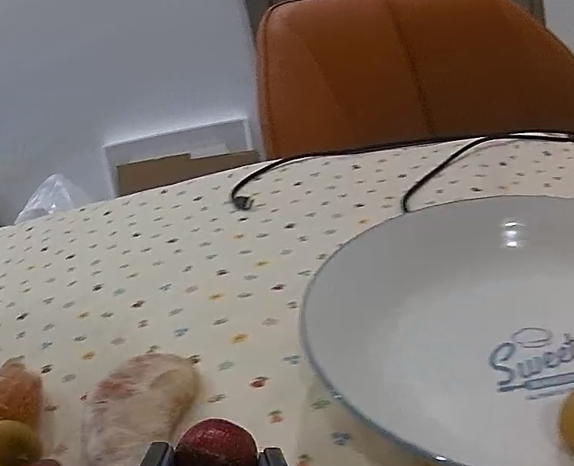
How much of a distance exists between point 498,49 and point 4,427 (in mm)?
690

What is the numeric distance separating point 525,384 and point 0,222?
192.1cm

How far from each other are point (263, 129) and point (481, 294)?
0.345 meters

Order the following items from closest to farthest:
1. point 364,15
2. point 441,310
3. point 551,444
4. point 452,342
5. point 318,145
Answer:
point 551,444 → point 452,342 → point 441,310 → point 318,145 → point 364,15

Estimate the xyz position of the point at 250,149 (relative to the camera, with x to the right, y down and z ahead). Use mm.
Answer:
(-106, -249, 1696)

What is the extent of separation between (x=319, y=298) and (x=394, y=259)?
0.058m

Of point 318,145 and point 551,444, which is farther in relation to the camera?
point 318,145

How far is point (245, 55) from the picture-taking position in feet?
5.326

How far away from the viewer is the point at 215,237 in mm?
411

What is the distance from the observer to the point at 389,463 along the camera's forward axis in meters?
0.198

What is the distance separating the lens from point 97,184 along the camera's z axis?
1766 millimetres

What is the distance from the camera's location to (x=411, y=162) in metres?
0.495

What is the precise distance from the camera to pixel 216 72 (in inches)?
64.65

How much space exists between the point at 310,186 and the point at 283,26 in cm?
24.2

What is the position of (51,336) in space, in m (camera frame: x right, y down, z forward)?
(-0.142, 0.061, 0.324)

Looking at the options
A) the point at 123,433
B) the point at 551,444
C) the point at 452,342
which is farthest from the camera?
the point at 452,342

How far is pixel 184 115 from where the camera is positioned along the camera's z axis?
5.537ft

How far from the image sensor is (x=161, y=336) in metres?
0.305

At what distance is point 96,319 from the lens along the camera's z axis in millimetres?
336

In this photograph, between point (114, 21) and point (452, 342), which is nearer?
point (452, 342)

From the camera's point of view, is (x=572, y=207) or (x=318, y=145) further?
(x=318, y=145)

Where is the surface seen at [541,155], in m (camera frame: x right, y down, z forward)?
(0.225, -0.075, 0.474)

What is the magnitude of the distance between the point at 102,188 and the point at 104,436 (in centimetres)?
165.8
